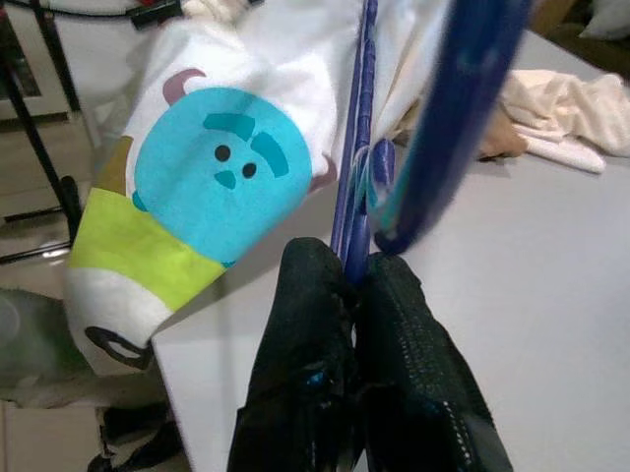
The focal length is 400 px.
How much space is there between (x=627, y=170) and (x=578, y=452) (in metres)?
0.307

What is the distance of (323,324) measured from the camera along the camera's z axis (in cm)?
6.4

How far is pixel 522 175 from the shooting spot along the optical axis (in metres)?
0.364

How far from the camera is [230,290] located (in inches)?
9.33

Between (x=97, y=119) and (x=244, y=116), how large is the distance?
187 millimetres

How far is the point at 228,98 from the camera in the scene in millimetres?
196

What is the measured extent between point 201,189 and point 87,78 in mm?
238

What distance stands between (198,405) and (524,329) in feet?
0.658

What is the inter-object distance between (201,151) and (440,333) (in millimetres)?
162

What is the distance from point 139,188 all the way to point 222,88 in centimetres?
6.5

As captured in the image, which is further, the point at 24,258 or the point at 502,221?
the point at 24,258

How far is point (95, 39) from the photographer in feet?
1.268

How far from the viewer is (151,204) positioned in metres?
0.202

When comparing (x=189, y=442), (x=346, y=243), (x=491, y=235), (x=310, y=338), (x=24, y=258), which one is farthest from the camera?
(x=24, y=258)

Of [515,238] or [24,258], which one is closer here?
[515,238]

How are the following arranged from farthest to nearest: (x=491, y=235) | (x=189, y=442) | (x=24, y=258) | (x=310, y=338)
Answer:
(x=24, y=258) > (x=491, y=235) > (x=189, y=442) > (x=310, y=338)

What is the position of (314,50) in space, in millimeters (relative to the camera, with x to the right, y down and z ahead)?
(2, -99, 216)

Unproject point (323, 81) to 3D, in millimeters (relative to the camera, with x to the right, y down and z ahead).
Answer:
(6, -79, 205)

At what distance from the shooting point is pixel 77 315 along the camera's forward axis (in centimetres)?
21.3

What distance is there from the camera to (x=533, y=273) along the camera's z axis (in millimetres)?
287

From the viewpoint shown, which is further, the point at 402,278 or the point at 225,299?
the point at 225,299

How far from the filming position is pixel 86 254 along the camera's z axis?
0.208 metres

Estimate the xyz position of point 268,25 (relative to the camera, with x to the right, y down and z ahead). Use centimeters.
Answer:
(-2.5, -12.2, 23.3)
